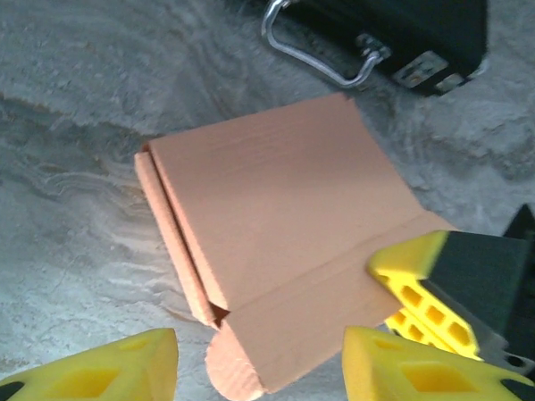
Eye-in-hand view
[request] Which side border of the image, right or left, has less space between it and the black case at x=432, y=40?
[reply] right
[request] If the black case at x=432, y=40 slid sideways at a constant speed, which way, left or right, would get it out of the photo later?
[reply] left
